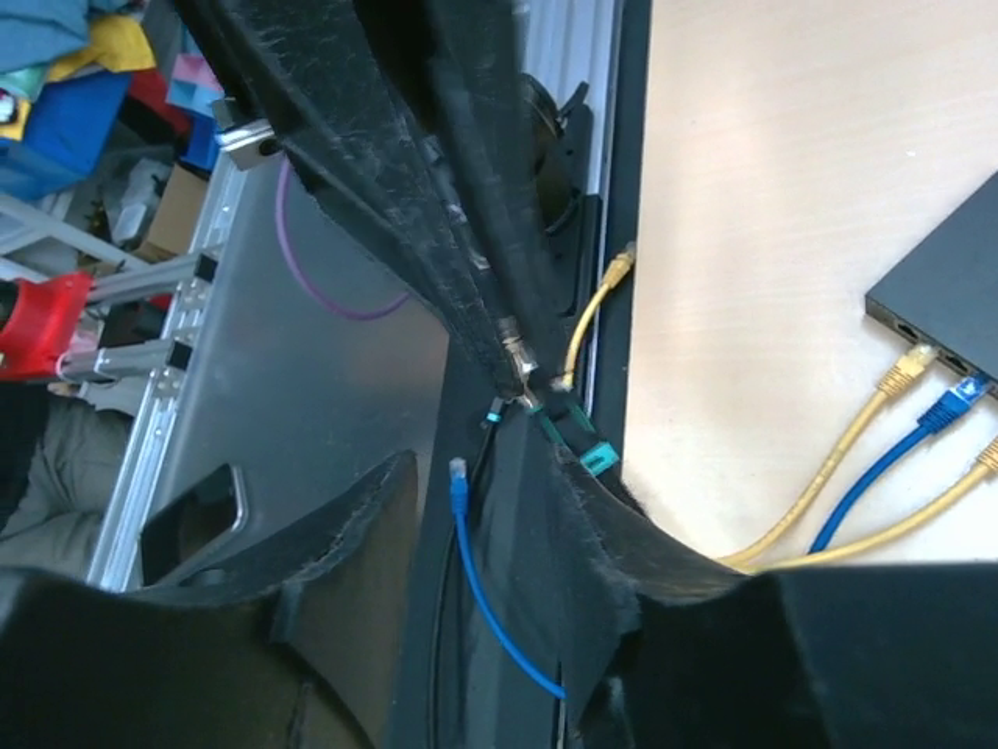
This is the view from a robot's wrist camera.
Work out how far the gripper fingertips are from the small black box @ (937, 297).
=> Estimated at 305 millimeters.
